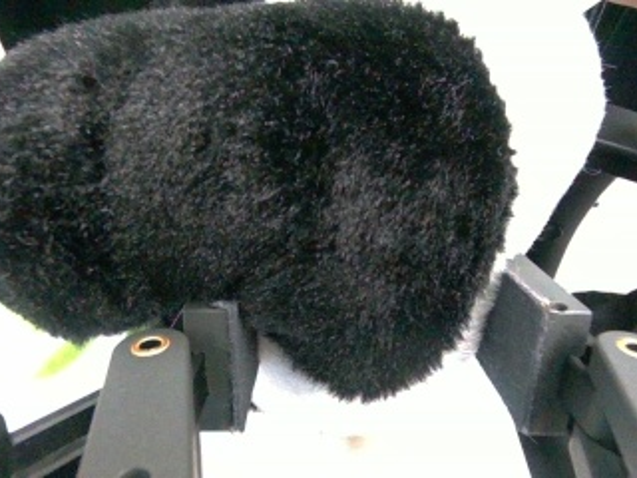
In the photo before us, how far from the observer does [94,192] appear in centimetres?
6.4

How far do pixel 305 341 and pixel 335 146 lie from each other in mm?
35

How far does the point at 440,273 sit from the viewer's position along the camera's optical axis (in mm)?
71

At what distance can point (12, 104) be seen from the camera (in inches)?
2.34

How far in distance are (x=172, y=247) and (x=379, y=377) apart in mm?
44

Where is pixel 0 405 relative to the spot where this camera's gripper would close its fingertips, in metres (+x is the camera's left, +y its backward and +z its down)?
(0.186, -0.125, 0.084)

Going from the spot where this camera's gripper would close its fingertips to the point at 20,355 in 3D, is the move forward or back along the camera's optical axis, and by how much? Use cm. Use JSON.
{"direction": "forward", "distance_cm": 14.3}

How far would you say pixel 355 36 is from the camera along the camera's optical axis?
60mm

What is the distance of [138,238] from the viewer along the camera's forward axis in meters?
0.066

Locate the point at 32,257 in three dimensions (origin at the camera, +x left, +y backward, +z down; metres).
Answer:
(0.042, -0.064, 0.003)

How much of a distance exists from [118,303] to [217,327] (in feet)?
0.055

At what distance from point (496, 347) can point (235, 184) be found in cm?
6.0

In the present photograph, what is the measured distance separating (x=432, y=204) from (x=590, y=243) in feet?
4.485

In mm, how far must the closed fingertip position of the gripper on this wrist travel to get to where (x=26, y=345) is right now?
245

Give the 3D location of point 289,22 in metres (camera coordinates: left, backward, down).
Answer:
(0.004, -0.060, -0.030)

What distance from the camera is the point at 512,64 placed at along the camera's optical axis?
63 mm

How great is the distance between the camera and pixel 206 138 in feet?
0.201

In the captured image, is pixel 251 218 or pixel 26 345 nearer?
pixel 251 218

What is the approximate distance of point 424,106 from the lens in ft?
0.205

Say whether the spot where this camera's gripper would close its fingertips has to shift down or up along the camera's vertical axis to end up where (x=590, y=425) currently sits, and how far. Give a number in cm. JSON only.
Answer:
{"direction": "down", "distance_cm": 2.0}

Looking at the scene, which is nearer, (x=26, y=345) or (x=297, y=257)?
(x=297, y=257)

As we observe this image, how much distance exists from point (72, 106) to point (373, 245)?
4.7 cm

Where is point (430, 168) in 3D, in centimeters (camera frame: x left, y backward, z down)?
(-1.7, -6.5, -1.1)

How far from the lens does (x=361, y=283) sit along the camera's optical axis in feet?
0.231
